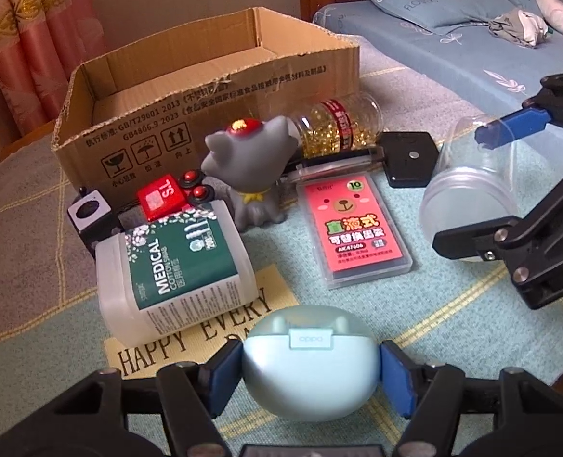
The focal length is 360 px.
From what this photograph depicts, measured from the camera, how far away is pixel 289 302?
207 millimetres

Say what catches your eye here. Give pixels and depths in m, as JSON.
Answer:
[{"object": "pink card case", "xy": [355, 228], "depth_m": 0.226}, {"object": "bed", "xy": [485, 45], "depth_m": 0.801}, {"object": "red toy", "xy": [162, 192], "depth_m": 0.242}, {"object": "open cardboard box", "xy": [201, 107], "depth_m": 0.250}, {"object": "medical cotton swab tub", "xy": [172, 271], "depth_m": 0.177}, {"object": "pale blue earbud case", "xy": [310, 362], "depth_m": 0.130}]

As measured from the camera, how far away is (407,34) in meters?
0.840

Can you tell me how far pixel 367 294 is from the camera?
0.674 feet

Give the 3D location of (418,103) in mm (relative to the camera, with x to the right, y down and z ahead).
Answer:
(143, -138, 350)

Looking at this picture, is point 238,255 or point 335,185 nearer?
point 238,255

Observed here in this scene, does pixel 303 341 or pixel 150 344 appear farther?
pixel 150 344

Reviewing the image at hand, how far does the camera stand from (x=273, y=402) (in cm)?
12.9

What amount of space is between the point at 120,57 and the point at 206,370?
437 millimetres

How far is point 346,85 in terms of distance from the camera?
0.958 ft

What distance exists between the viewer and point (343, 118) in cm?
26.4

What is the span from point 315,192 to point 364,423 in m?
0.157

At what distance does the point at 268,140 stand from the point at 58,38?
23.56 inches

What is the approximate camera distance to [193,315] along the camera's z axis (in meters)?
0.185

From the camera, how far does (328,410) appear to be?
0.124 meters

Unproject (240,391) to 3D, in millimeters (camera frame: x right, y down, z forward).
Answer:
(-23, 84, 172)

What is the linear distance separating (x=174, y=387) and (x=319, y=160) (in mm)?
188

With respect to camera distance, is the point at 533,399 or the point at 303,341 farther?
the point at 303,341
